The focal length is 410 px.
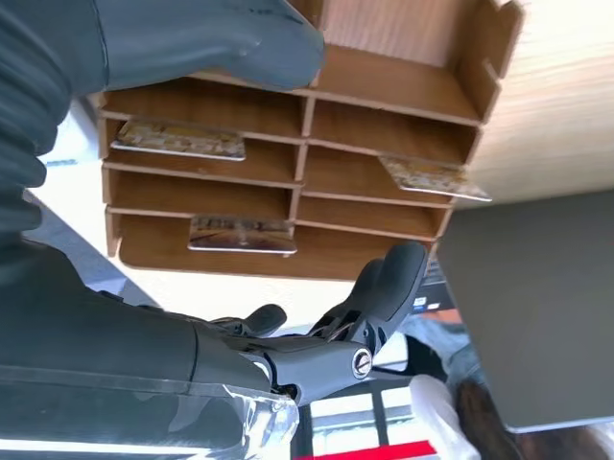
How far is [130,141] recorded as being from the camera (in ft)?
0.603

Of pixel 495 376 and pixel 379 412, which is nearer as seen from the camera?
pixel 495 376

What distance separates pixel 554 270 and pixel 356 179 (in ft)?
0.701

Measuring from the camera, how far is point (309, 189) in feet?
0.799

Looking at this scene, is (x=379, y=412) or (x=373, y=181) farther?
(x=379, y=412)

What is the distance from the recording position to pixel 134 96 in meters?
0.215

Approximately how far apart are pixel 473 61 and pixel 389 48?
5.2 centimetres

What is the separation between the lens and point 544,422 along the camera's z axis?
23.8 centimetres

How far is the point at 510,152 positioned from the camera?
38.8cm

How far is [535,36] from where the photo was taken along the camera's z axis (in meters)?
0.295

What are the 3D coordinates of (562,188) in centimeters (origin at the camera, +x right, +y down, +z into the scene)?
(27.8, -4.5, 43.2)

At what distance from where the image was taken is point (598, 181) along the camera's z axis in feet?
1.405

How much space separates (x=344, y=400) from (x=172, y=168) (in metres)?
3.519

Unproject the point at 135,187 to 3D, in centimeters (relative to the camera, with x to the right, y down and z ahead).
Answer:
(-9.7, -2.4, 24.1)

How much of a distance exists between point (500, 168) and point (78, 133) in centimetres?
37.1

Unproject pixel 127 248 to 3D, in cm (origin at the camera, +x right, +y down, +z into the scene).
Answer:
(-10.5, 1.1, 24.7)

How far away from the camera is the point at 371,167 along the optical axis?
0.269m

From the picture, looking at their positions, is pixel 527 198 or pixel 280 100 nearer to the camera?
pixel 280 100

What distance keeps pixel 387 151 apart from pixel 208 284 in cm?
37.5

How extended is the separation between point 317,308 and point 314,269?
0.364 m

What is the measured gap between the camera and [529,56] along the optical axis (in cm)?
30.7

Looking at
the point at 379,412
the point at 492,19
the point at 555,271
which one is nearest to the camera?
the point at 492,19

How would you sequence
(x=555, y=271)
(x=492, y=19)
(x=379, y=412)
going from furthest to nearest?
(x=379, y=412), (x=555, y=271), (x=492, y=19)
